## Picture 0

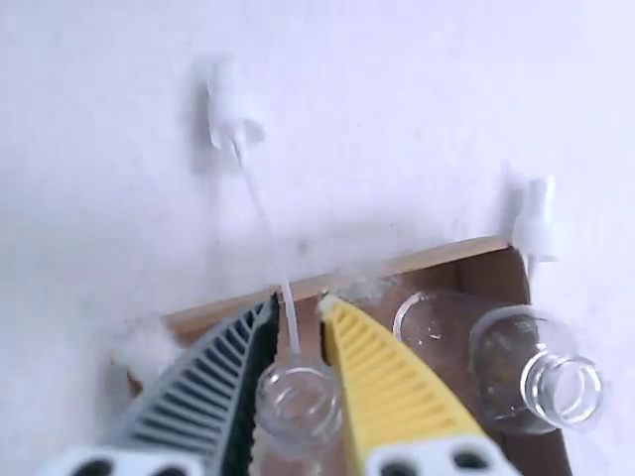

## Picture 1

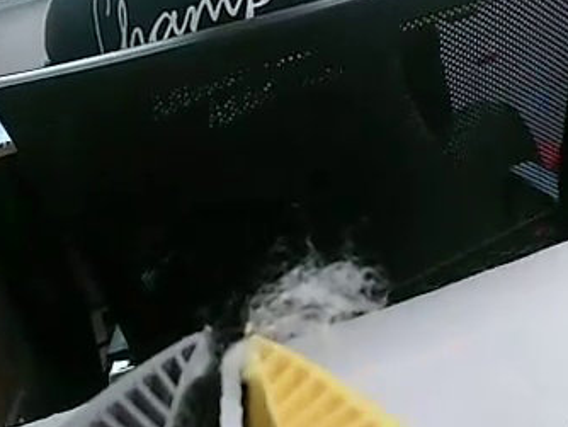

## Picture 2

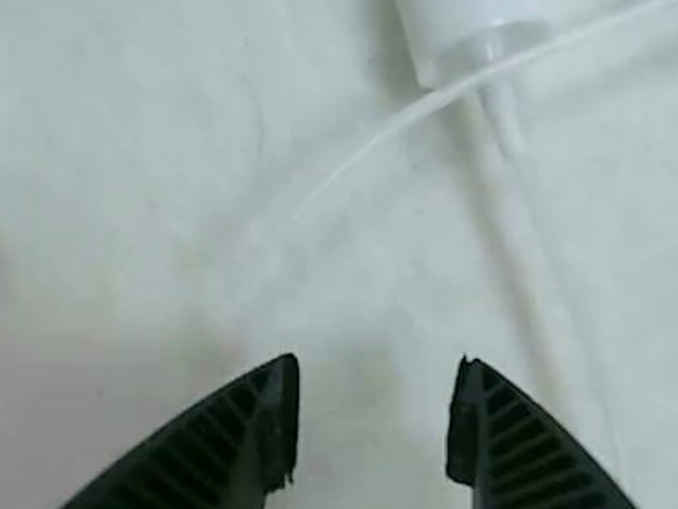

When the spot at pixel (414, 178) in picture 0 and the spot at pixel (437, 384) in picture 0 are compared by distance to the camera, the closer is the spot at pixel (437, 384) in picture 0.
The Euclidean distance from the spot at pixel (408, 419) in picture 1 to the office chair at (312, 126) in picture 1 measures 24.0 centimetres.
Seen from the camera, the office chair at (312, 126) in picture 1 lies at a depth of 54.2 centimetres.
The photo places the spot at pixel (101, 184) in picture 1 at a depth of 56.1 centimetres.
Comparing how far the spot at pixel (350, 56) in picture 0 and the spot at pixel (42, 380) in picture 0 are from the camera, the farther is the spot at pixel (350, 56) in picture 0.
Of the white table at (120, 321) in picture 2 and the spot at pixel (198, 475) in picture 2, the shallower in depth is the spot at pixel (198, 475) in picture 2.
